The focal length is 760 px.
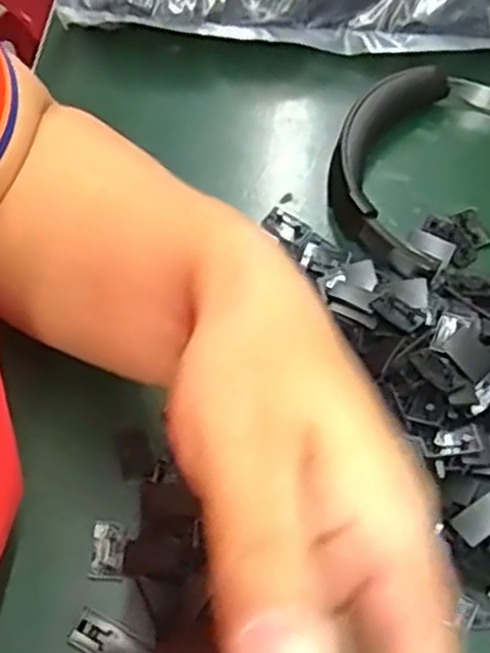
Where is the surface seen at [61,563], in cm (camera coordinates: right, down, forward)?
(-8.4, 10.9, 33.7)

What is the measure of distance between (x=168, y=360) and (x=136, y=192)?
6.5cm

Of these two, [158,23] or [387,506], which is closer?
[387,506]

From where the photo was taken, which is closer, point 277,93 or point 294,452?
point 294,452

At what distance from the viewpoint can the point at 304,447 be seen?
0.172 m

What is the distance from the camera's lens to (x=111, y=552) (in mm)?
333

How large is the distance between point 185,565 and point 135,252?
148 mm

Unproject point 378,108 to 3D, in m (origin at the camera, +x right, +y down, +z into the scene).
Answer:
(0.079, -0.129, 0.468)

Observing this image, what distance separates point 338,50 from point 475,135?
0.101m

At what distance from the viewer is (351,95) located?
0.517 metres

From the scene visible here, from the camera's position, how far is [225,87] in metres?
0.520

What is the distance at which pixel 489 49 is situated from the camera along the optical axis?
1.658 ft

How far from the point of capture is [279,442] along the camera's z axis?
17.4 centimetres

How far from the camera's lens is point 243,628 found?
15.0 centimetres

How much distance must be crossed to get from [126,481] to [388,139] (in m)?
0.266

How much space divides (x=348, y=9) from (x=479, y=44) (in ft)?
0.287

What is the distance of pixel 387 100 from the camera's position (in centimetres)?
47.1

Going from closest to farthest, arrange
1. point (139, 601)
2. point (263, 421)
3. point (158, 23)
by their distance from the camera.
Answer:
point (263, 421) → point (139, 601) → point (158, 23)

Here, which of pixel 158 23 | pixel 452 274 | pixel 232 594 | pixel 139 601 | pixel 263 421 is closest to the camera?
pixel 232 594

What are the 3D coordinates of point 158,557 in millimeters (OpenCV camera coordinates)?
(-39, 103, 330)

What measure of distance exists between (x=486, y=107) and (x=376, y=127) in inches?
2.95

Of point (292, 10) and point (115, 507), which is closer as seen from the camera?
point (115, 507)

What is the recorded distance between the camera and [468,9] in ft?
1.630
